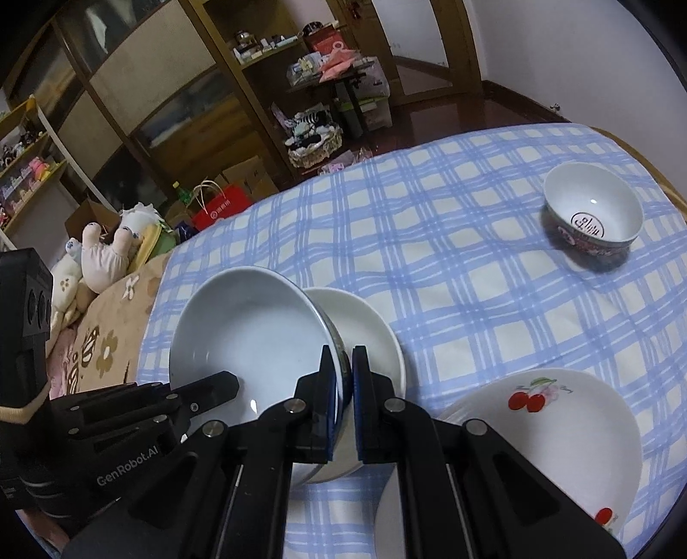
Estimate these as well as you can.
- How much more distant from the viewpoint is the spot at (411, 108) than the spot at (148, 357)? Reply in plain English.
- The offset in depth of the spot at (411, 108) relative to the spot at (148, 357) is 1.187 m.
